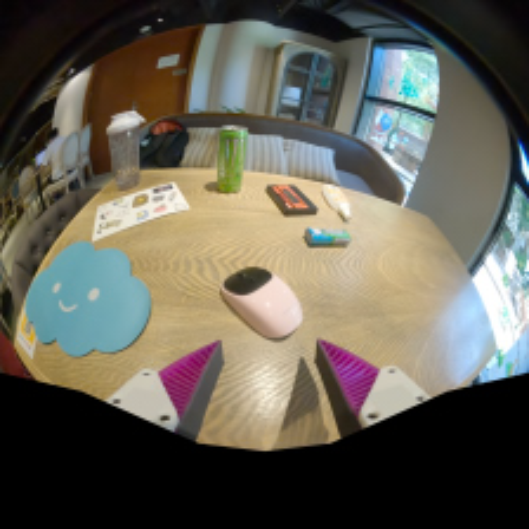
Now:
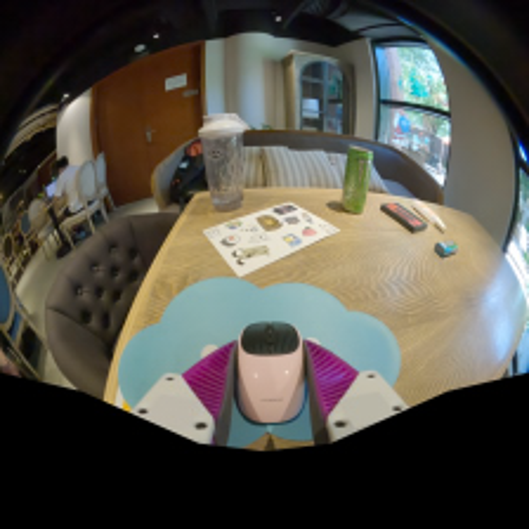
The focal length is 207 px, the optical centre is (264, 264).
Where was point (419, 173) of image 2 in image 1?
[383, 169]
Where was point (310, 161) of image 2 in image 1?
[260, 145]
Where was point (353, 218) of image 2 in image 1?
[219, 197]
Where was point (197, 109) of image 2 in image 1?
[182, 88]
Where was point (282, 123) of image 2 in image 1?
[262, 109]
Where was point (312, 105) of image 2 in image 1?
[294, 93]
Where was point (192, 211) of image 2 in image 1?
[105, 189]
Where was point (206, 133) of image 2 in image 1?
[109, 130]
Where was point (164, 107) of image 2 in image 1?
[151, 84]
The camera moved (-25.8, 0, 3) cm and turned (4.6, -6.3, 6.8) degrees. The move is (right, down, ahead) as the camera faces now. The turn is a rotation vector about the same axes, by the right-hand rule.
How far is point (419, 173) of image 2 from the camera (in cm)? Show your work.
Same point in image 1: (383, 169)
Lens distortion: too large to triangulate
Depth by eye ≈ 102.9 cm
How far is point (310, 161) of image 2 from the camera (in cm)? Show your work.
Same point in image 1: (260, 145)
Lens distortion: too large to triangulate
Depth by eye ≈ 112.2 cm
